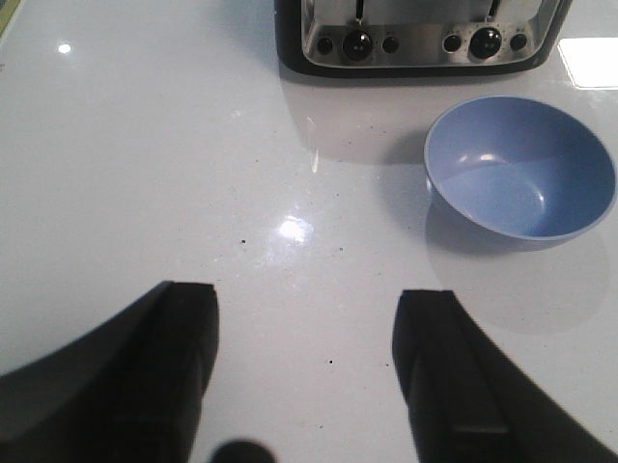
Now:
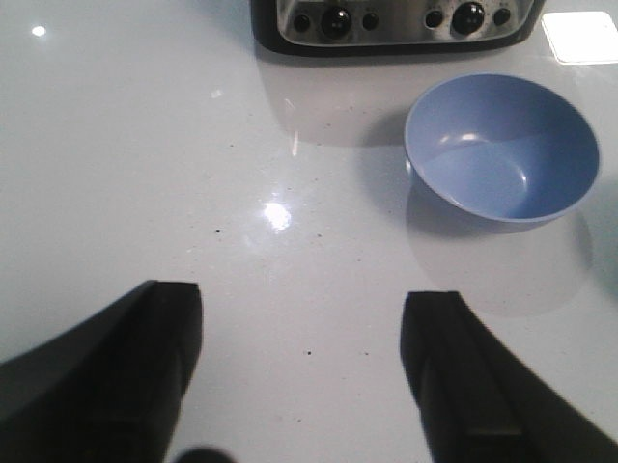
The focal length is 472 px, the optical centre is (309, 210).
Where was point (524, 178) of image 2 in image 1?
[541, 199]
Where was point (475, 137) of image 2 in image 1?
[493, 157]
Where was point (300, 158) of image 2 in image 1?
[322, 174]
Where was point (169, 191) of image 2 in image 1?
[196, 203]
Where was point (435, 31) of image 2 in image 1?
[453, 55]
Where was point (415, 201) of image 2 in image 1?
[434, 217]
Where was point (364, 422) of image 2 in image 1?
[383, 432]
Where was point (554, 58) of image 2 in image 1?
[571, 82]
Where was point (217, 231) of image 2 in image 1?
[243, 241]
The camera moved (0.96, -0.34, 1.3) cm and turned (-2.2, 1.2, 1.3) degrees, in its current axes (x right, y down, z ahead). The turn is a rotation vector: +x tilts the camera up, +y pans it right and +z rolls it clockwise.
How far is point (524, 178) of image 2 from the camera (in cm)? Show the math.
Match in image 1: (541, 199)
Lens distortion: small
Without the rotation = (541, 199) rotated by (2.2, -1.2, -1.3) degrees = (529, 176)
Disparity in x = 529 - 524 = 5 px, too small to triangulate
Depth ≈ 37.7 cm
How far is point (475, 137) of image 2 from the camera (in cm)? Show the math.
Match in image 1: (493, 157)
Lens distortion: small
Without the rotation = (493, 157) rotated by (2.2, -1.2, -1.3) degrees = (481, 135)
Disparity in x = 481 - 475 = 6 px, too small to triangulate
Depth ≈ 39.7 cm
